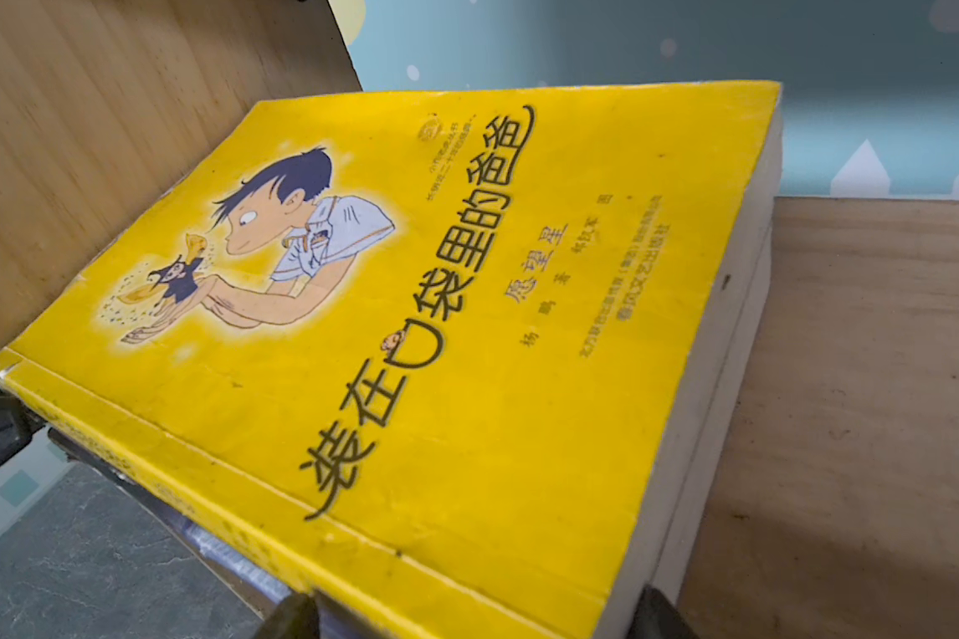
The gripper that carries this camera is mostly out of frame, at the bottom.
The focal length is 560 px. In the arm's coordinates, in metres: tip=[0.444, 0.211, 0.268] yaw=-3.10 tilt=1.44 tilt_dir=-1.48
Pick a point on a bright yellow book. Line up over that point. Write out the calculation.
Bright yellow book: pixel (423, 352)
Spot straight below the gripper: (465, 632)
Gap right in the picture ≈ -0.002 m
Gap up in the picture ≈ 0.044 m
Picture right, in the arm's axes = (cos(yaw), sin(yaw)) = (cos(-3.10), sin(-3.10)) = (-0.999, -0.042)
Picture up, in the arm's axes = (-sin(yaw), cos(yaw)) = (0.042, -0.999)
Move = gap right × picture right + gap up × picture up = -0.002 × (-0.999, -0.042) + 0.044 × (0.042, -0.999) = (0.004, -0.044) m
New position = tip + move = (0.444, 0.211) + (0.004, -0.044) = (0.448, 0.167) m
Length of the move = √(0.004² + (-0.044)²) = 0.044 m
Already lined up (within 0.02 m)? 0.044 ≥ 0.02, so no
